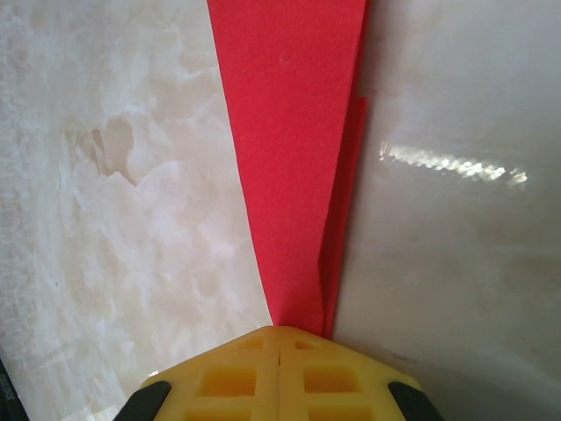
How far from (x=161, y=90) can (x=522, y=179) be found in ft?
0.36

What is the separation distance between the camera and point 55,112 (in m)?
0.18

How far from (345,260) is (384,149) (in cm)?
2.6

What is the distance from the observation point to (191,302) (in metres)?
0.12

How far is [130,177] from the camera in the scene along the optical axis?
0.14 m

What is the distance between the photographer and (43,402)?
0.27 metres

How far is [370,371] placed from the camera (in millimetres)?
66

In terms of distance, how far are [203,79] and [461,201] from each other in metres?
0.08

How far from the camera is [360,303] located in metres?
0.08

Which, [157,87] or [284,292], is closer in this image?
[284,292]

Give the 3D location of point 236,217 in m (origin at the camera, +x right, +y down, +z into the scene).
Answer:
(-0.013, 0.002, 0.100)

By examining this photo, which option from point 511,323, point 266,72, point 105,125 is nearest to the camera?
point 511,323

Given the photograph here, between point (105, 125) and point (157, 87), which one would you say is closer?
point (157, 87)

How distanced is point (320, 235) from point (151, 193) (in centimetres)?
7.8

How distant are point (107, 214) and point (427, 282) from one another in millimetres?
139

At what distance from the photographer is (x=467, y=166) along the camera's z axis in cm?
6.1

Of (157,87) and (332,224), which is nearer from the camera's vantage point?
(332,224)

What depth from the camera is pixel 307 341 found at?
80 millimetres

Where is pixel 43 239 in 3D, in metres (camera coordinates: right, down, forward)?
(-0.154, 0.019, 0.222)

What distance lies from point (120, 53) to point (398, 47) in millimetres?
113

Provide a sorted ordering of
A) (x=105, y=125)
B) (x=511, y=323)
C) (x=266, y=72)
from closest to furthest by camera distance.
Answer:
(x=511, y=323) < (x=266, y=72) < (x=105, y=125)

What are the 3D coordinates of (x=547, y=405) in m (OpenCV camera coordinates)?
(0.044, 0.032, 0.057)

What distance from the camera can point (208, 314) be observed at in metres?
0.11
